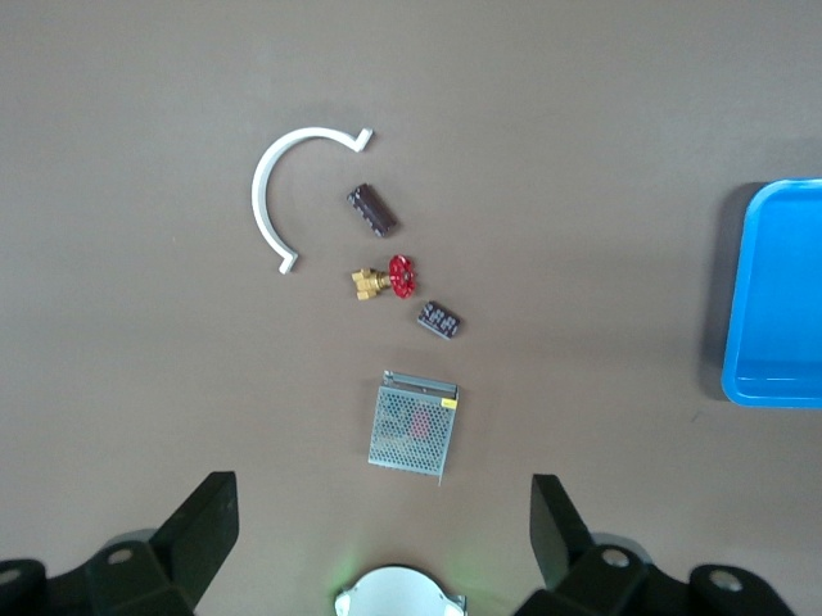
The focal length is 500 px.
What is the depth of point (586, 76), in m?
0.547
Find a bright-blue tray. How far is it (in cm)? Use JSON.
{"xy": [777, 386], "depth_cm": 60.1}
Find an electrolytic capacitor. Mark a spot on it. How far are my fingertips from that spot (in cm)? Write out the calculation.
Where the fingertips would meet: pixel (383, 501), depth ≈ 16.4 cm
Electrolytic capacitor: pixel (374, 212), depth ≈ 58.0 cm
Forward = object depth - fingertip depth = 58.0 - 16.4 = 41.6 cm
Right of the fingertips ≈ -3.7 cm
Down from the fingertips ≈ -18.0 cm
Distance = √(forward² + right² + down²) = √(41.6² + (-3.7)² + (-18.0)²) = 45.5 cm
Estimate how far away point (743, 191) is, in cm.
56.1
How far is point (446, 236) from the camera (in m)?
0.605
